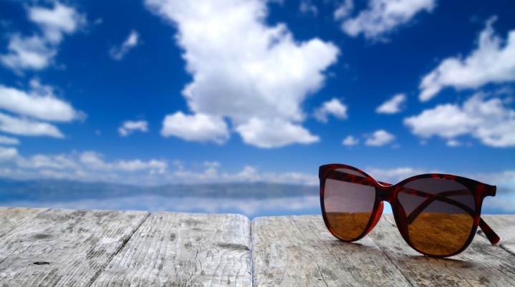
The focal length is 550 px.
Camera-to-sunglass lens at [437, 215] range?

Roughly 36.2 cm

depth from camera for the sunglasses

Roughly 36.7 cm

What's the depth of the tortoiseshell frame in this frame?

Roughly 37.2 cm

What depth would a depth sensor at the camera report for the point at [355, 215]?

Roughly 38.6 cm

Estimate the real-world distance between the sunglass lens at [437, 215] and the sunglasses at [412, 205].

Roughly 1.7 cm

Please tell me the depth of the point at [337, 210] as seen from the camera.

Roughly 39.4 cm

